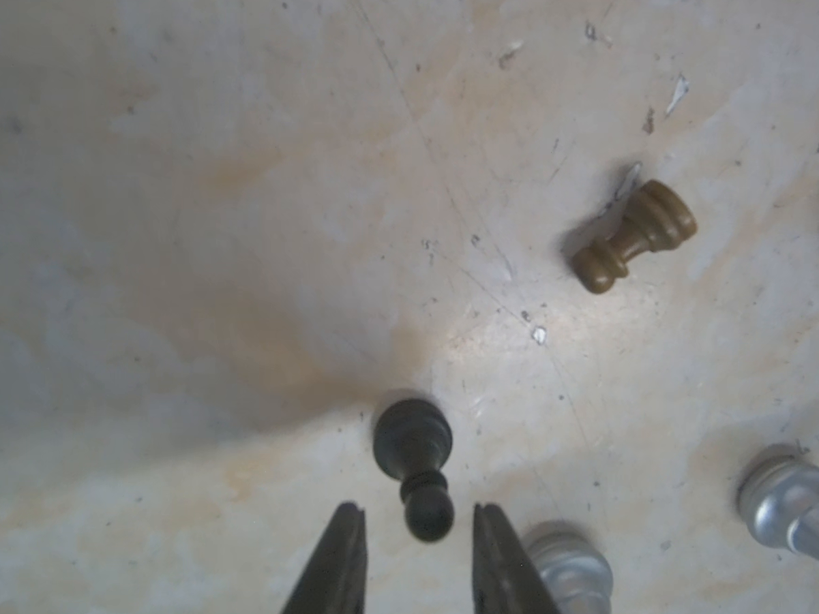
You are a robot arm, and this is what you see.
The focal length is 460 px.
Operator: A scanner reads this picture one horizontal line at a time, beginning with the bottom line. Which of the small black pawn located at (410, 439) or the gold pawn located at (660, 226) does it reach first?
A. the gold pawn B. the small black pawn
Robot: B.
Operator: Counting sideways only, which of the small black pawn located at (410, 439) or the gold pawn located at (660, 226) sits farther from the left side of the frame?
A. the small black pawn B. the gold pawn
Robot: B.
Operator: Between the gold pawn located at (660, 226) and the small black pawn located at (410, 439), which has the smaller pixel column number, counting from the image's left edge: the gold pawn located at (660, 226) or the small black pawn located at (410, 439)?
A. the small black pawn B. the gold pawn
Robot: A.
